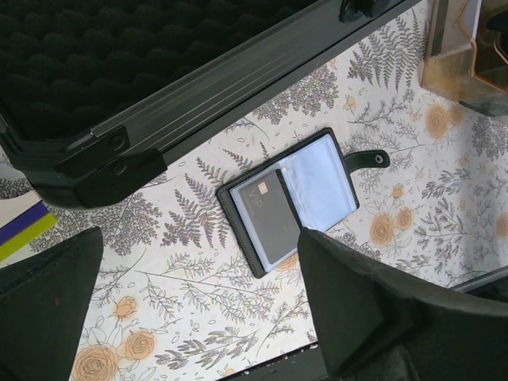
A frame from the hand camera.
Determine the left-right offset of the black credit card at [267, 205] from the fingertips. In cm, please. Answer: Approximately 6.3 cm right.
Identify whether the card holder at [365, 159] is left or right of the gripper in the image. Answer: Going by the photo, right.
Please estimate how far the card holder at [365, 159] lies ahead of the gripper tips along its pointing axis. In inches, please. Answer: The card holder at [365, 159]: 7.8 in.
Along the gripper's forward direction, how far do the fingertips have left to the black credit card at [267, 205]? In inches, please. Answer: 5.2 in along the approach axis.
